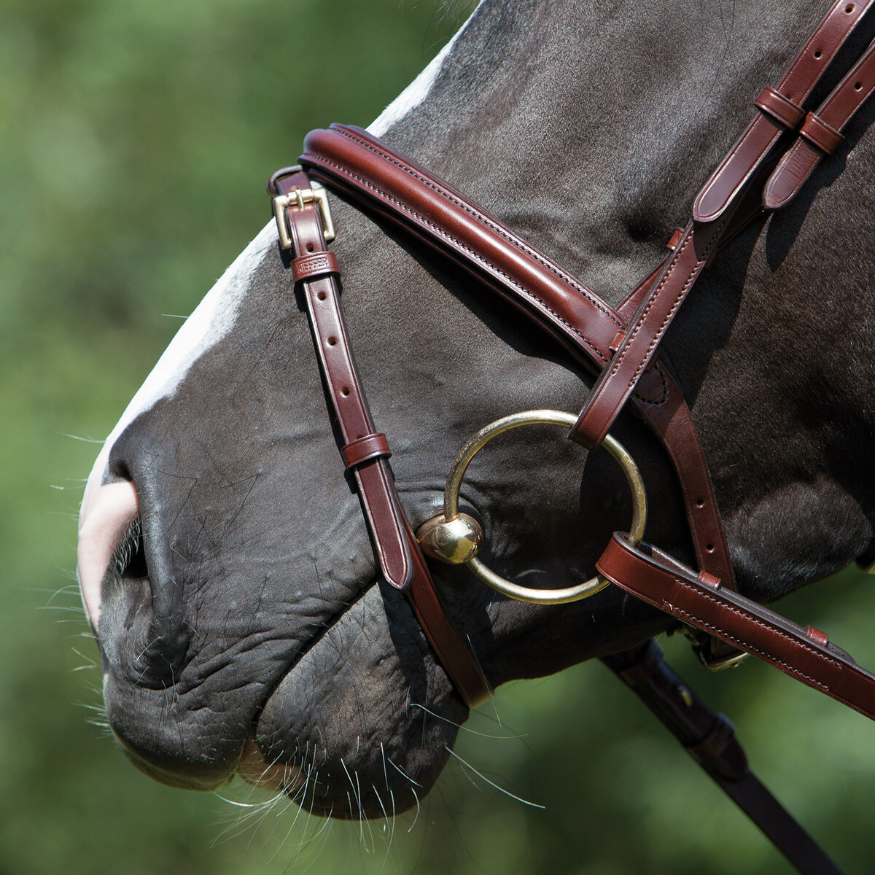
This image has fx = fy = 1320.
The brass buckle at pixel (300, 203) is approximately 2 centimeters in width.
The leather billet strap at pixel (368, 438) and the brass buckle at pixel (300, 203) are 9 centimeters apart.
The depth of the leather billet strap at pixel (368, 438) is 46 centimeters.
